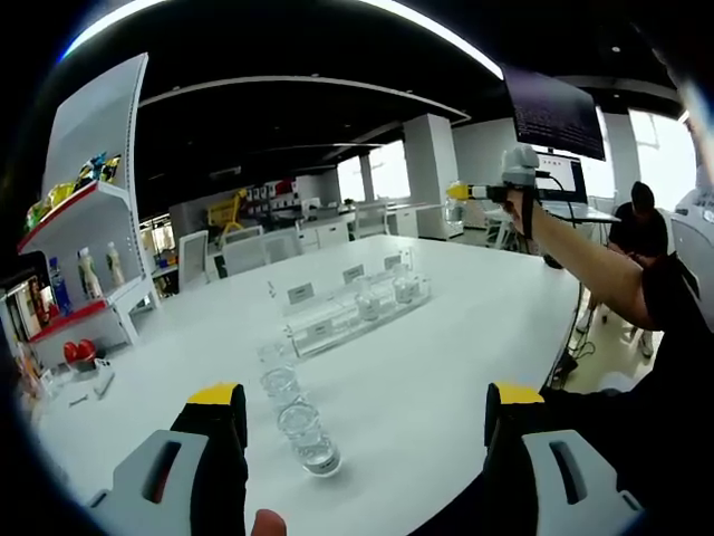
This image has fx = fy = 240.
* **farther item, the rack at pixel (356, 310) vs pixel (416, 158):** Pixel (416, 158).
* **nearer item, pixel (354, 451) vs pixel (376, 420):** Pixel (354, 451).
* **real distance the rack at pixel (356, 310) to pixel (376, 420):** 235mm.
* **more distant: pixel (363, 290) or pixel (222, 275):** Pixel (222, 275).
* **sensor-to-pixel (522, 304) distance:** 449mm.
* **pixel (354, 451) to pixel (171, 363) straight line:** 465mm.
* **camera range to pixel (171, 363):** 377mm.
